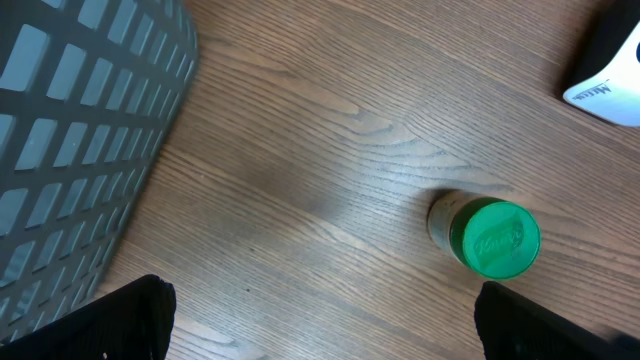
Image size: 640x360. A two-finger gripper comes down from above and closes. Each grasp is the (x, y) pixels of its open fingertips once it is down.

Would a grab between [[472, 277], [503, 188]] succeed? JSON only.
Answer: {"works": true}

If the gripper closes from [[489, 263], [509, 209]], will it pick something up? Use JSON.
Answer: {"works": false, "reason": "too_narrow"}

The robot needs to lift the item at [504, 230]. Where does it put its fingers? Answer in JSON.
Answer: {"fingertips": [[460, 274], [501, 188]]}

